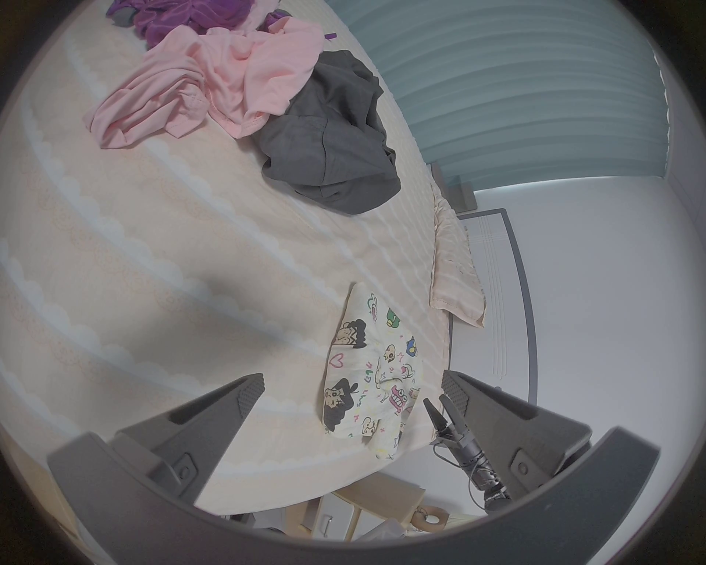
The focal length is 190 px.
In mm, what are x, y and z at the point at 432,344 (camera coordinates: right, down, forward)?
(307, 237, 684)

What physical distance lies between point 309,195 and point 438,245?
0.731 metres

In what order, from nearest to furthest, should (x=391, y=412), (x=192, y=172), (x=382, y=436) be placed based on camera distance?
(x=192, y=172), (x=382, y=436), (x=391, y=412)

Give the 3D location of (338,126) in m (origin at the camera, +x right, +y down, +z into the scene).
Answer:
(-0.016, -0.178, 0.178)

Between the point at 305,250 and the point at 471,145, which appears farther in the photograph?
the point at 471,145

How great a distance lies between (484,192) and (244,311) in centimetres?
181.8

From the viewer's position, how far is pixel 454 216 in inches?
38.48

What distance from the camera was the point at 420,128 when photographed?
1067mm

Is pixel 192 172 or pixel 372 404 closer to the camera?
pixel 192 172

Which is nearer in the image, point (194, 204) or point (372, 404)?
point (194, 204)

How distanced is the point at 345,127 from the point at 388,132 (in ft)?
1.667

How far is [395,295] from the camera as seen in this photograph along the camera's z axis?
1.415ft

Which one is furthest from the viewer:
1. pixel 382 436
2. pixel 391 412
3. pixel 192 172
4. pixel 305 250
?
pixel 391 412

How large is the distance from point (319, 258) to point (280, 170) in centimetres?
11.9

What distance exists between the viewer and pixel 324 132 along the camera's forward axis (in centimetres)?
16.7

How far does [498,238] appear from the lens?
40.31 inches

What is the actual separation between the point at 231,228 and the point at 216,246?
0.077 feet

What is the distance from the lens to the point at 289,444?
17.8 cm

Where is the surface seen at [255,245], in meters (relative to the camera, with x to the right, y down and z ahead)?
(-0.099, -0.038, 0.178)

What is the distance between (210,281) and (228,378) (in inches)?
3.47

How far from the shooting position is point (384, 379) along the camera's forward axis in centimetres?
32.0

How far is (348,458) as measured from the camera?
0.827 feet

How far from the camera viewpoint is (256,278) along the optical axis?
178 mm
